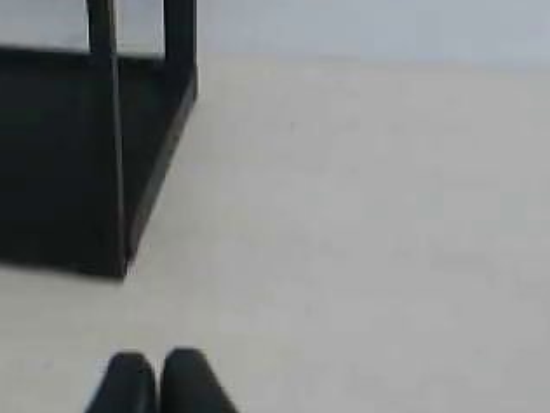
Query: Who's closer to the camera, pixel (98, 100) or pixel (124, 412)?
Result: pixel (124, 412)
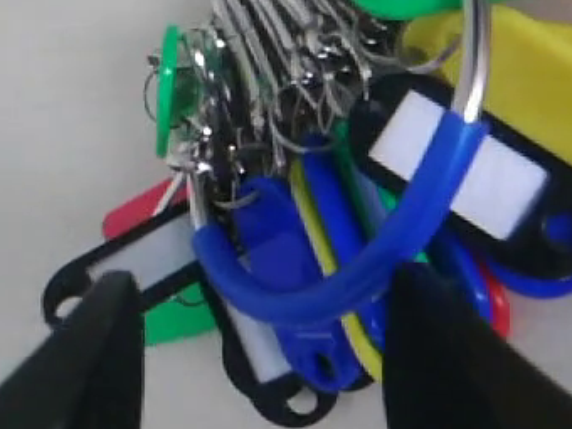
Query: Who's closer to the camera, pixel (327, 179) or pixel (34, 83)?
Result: pixel (327, 179)
